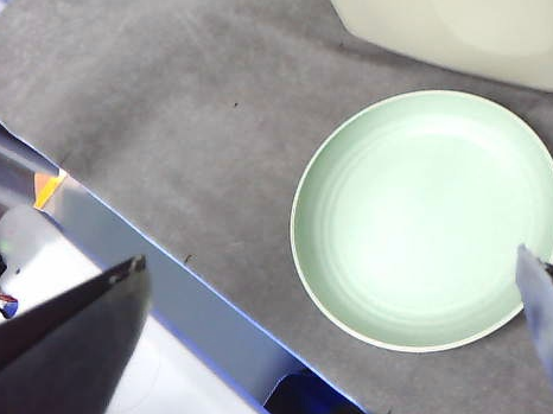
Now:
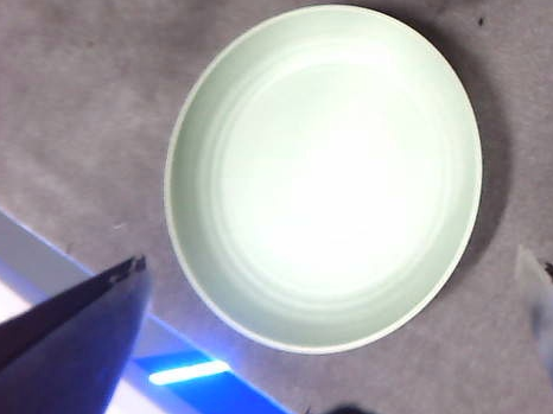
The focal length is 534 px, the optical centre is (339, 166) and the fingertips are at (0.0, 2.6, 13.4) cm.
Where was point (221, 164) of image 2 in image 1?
[336, 200]
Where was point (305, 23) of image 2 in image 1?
[423, 102]
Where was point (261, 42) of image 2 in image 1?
[383, 113]
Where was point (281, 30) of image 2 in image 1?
[403, 105]
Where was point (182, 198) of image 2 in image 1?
[302, 223]
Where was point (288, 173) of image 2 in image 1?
[393, 213]
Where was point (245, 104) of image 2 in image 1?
[362, 158]
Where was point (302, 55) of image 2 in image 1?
[415, 126]
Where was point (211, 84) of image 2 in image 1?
[338, 140]
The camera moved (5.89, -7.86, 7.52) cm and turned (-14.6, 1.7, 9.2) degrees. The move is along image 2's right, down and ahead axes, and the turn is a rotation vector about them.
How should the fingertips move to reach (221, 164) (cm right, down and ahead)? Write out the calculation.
In image 1: (336, 200)
Lens distortion: small
Corrected for the turn = (336, 200) rotated by (14.6, -1.7, -9.2) degrees = (314, 65)
Shift in y = 65 - 164 = -99 px
Pixels from centre = 65 - 166 = -101 px
Depth = (focal length × move down - pixels from centre × move ahead) / shift = (534 × (-7.86) - (-101) × 7.52) / (-99) = (-4197.24 - (-759.52)) / (-99) = -3437.72 / (-99) = 34.7 cm
Right of the camera = (x - centre x) × depth / focal length = (221 - 339) × 34.7 / 534 = -7.7 cm
Down from the camera = (y - centre y) × depth / focal length = (164 - 166) × 34.7 / 534 = -0.1 cm
From the fingertips = (right, down, depth) - fingertips = (-7.7, -0.1, 34.7) - (0.0, 2.6, 13.4) = (-7.7, -2.7, 21.3) cm
Between the fingers? no
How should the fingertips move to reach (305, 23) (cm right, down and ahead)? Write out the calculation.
In image 1: (423, 102)
Lens distortion: small
Corrected for the turn = (423, 102) rotated by (14.6, -1.7, -9.2) degrees = (389, -55)
Shift in x = 389 - 305 = 84 px
Pixels from centre = 389 - 339 = 50 px
Depth = (focal length × move right - pixels from centre × move ahead) / shift = (534 × 5.89 - 50 × 7.52) / 84 = (3145.26 - 376) / 84 = 2769.26 / 84 = 33.0 cm
Right of the camera = (x - centre x) × depth / focal length = (305 - 339) × 33.0 / 534 = -2.1 cm
Down from the camera = (y - centre y) × depth / focal length = (23 - 166) × 33.0 / 534 = -8.8 cm
From the fingertips = (right, down, depth) - fingertips = (-2.1, -8.8, 33.0) - (0.0, 2.6, 13.4) = (-2.1, -11.4, 19.6) cm
Between the fingers? no
